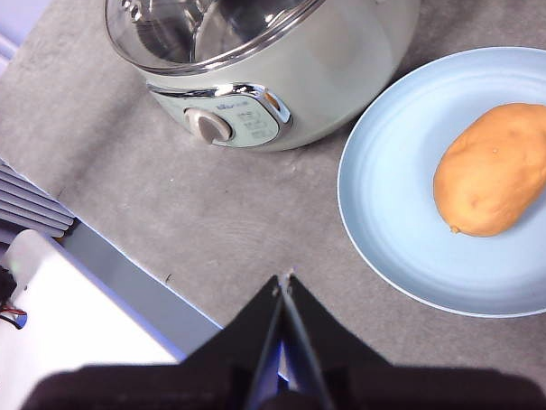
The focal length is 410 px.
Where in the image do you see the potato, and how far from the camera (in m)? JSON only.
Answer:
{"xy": [497, 169], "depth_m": 0.241}

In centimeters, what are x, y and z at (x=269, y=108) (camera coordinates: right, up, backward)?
(-0.3, 7.0, -29.6)

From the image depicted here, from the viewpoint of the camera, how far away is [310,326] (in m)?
0.094

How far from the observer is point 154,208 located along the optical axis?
440mm

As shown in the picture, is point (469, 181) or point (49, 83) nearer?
point (469, 181)

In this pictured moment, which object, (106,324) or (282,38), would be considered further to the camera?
(106,324)

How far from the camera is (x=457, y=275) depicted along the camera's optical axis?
0.922ft

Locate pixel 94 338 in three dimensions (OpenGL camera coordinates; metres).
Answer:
(-0.177, -0.133, -0.411)

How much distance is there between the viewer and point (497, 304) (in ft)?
0.843

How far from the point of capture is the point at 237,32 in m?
0.419

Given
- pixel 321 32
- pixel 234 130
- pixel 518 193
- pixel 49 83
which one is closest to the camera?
pixel 518 193

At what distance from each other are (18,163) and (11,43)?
877 mm

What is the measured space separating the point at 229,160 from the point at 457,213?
0.232 meters

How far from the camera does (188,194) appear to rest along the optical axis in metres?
0.425

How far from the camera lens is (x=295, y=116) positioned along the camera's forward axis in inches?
12.26

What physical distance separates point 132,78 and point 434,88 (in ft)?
1.258

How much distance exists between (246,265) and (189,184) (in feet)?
0.387

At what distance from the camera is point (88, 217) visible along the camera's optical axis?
48.0cm
